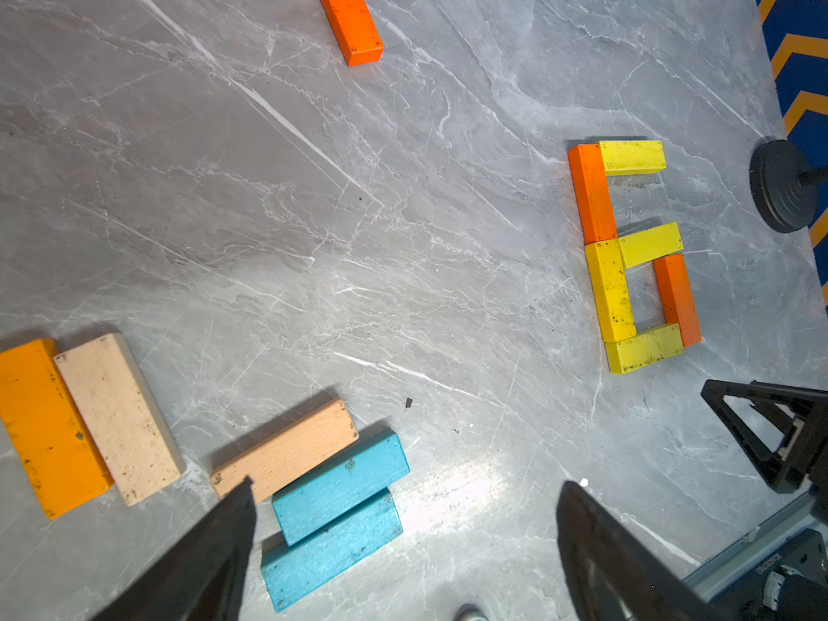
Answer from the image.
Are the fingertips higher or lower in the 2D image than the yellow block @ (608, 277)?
lower
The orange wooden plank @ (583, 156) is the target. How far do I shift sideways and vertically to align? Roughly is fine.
right 17 centimetres; up 6 centimetres
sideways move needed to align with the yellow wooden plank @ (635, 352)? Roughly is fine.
right 22 centimetres
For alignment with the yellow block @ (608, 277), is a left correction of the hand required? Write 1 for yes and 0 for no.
0
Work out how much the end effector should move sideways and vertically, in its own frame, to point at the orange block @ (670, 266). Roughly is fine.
right 27 centimetres; down 4 centimetres
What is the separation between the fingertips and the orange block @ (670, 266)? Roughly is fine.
39 centimetres
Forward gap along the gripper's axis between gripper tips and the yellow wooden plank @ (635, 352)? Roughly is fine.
22 centimetres
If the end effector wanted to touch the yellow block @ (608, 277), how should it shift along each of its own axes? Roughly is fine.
right 19 centimetres; down 4 centimetres; forward 24 centimetres
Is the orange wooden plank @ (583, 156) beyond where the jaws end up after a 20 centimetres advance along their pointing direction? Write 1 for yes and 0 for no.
1
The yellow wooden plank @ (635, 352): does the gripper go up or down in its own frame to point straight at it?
down
